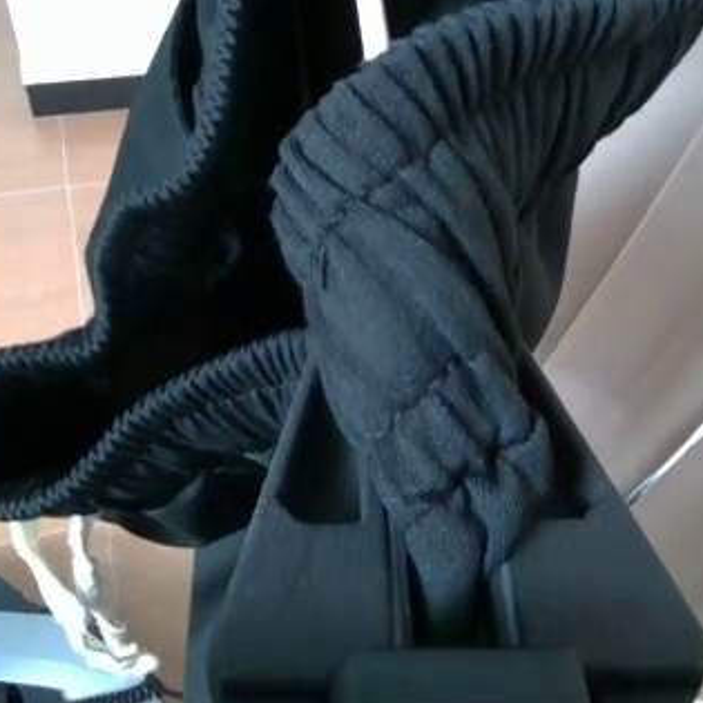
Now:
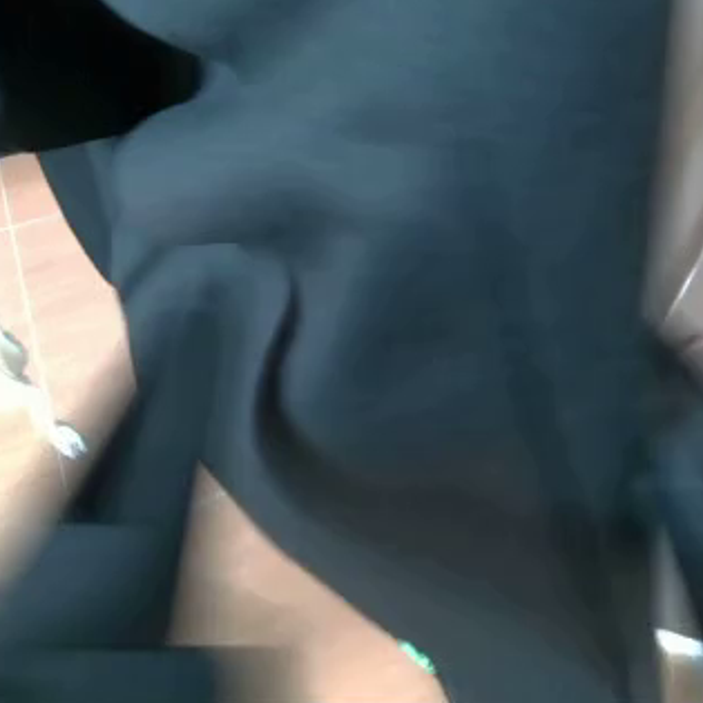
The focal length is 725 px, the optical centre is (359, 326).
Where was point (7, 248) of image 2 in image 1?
[63, 208]
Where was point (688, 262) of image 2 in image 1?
out of view
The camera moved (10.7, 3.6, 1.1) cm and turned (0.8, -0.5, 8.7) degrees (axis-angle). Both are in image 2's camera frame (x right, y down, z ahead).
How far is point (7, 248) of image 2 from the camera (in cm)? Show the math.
Same point in image 1: (63, 208)
Lens distortion: small
Without the rotation = (63, 208) rotated by (-0.8, 0.5, -8.7) degrees = (57, 264)
Parallax in x = 57 - 7 = 50 px
Pixels from centre = 57 - 359 = -302 px
Depth = (focal length · move right - pixels from centre · move ahead) / parallax = (725 · 10.7 - (-302) · 1.1) / 50 = (7757.5 - (-332.2)) / 50 = 8089.7 / 50 = 161.8 cm
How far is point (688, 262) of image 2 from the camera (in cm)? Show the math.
Same point in image 1: out of view, so can't triangulate
Depth ≈ 81.3 cm
